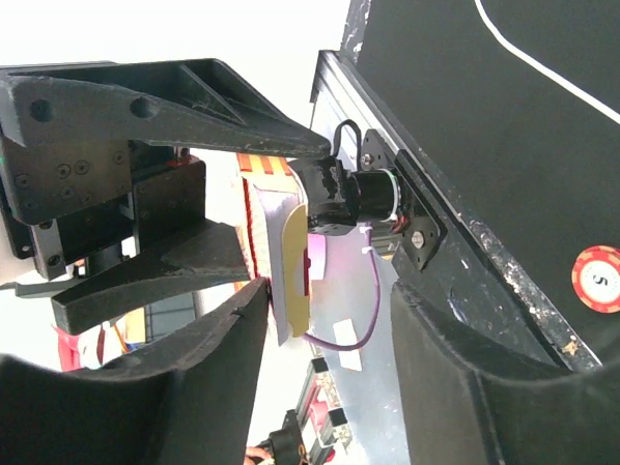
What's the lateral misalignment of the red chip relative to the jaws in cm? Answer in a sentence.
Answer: With respect to the gripper tips, the lateral displacement of the red chip is 17.5 centimetres to the right.
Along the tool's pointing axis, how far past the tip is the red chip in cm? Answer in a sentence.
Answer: The red chip lies ahead of the gripper tips, along the gripper axis, by 6.5 centimetres.
